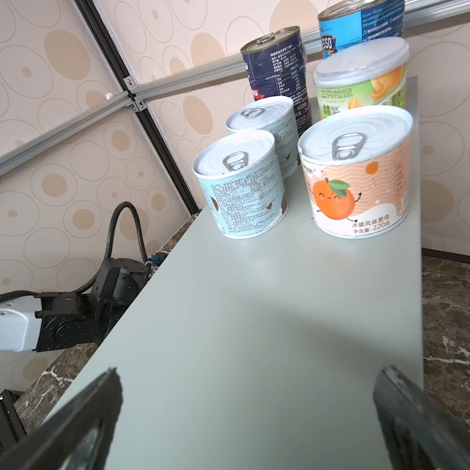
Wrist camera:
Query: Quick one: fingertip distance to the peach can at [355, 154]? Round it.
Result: It measures 14 cm.
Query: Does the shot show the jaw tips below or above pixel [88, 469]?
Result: In the shot, the jaw tips are above pixel [88, 469].
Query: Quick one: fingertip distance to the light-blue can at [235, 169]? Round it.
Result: It measures 15 cm.
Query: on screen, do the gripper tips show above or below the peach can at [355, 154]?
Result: In the image, the gripper tips are below the peach can at [355, 154].
